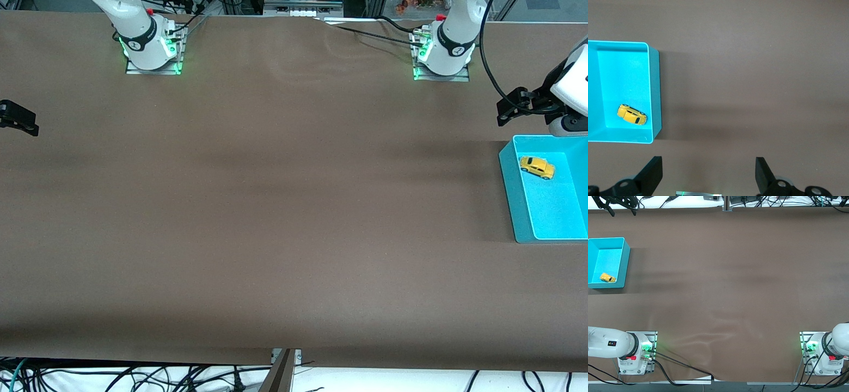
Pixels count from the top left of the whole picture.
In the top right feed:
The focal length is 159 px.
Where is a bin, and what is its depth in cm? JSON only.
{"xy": [653, 90], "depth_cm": 51.3}
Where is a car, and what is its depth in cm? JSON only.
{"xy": [632, 114], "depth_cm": 55.9}
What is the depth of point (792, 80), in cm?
56.5
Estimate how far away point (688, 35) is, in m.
0.539
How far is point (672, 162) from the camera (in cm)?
63.8
